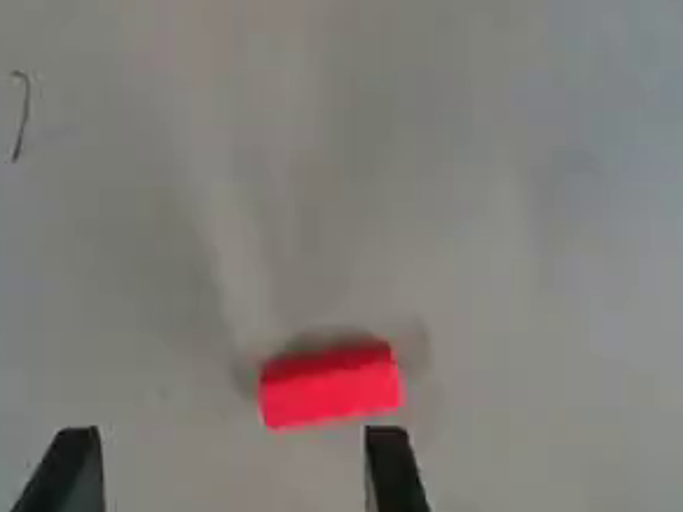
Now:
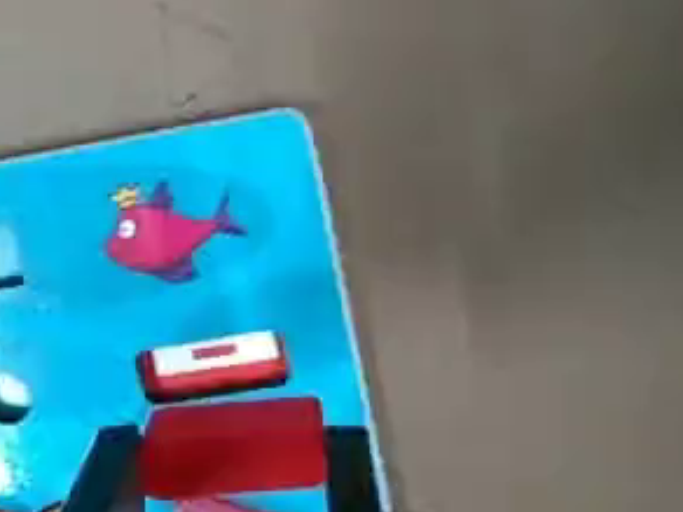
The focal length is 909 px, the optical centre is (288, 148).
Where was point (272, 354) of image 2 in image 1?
out of view
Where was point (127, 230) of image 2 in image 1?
out of view
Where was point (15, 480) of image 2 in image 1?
out of view
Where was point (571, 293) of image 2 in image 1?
out of view
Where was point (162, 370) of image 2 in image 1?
out of view
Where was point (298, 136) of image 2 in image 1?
out of view
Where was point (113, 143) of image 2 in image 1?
out of view
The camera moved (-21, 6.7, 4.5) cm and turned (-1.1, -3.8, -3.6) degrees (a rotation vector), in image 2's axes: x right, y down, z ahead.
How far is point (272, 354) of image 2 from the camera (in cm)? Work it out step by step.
In image 1: out of view, so can't triangulate
Depth by eye ≈ 20.2 cm
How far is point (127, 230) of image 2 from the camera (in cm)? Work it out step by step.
In image 1: out of view, so can't triangulate
Depth by eye ≈ 19.8 cm
